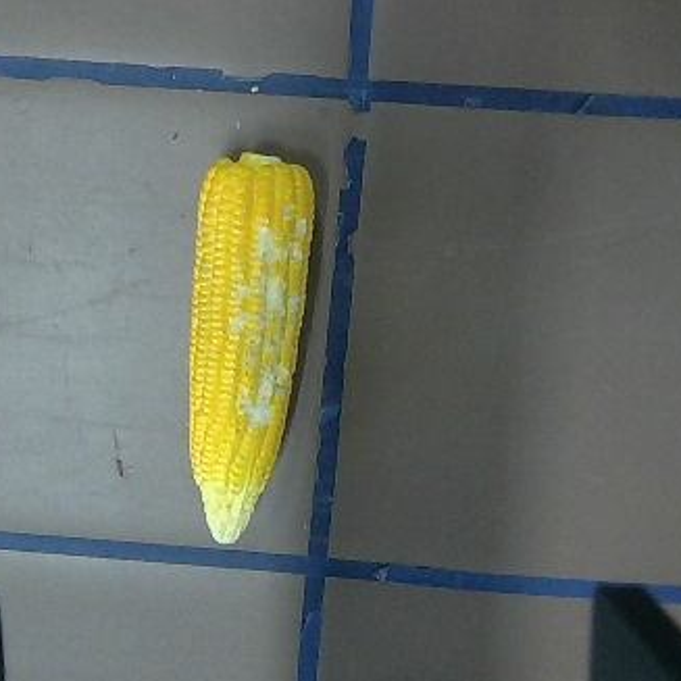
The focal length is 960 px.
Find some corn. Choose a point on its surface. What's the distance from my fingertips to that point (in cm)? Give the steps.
Where the fingertips would meet: at (288, 611), depth ≈ 16.0 cm
Corn: at (257, 200), depth ≈ 41.7 cm
Forward = object depth − fingertip depth = 41.7 − 16.0 = 25.7 cm
Right of the fingertips ≈ 0.5 cm
Down from the fingertips ≈ -8.4 cm
Total distance = √(forward² + right² + down²) = √(25.7² + 0.5² + (-8.4)²) = 27.0 cm
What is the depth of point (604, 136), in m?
0.45
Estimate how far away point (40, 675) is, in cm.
51.6
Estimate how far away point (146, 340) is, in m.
0.48
